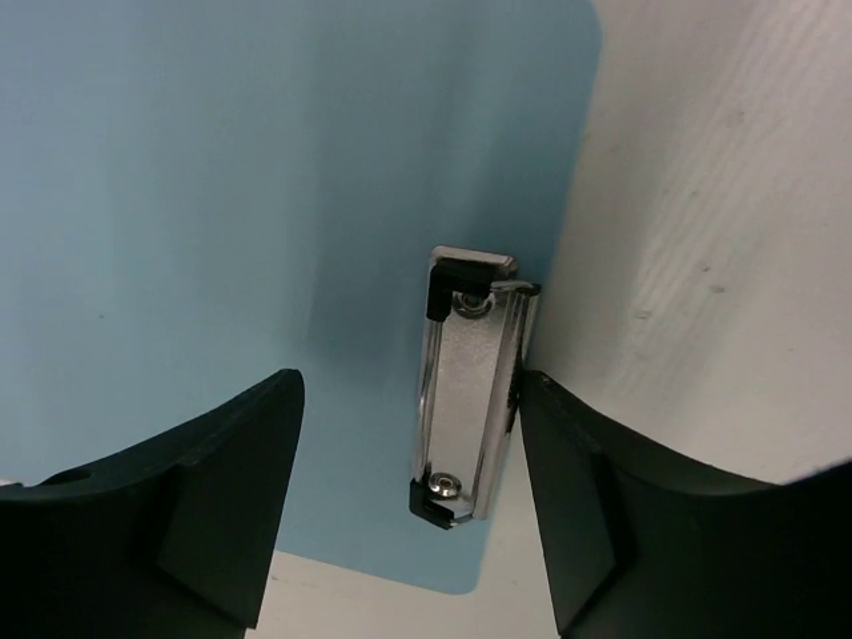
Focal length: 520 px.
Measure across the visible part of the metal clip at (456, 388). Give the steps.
True span ~ 2.8 cm
Edge pixels: (419, 385), (517, 393)
Span in pixels = sqrt((517 - 419)**2 + (393 - 385)**2) = 98 px
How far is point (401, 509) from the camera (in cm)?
19.9
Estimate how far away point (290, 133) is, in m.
0.131
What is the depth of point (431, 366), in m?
0.143
